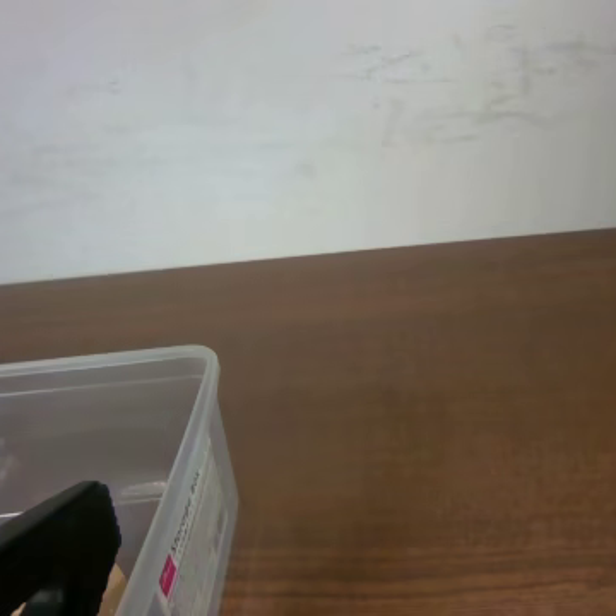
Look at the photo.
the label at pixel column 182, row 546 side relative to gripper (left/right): Left
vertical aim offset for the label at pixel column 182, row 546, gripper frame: Down by 96 mm
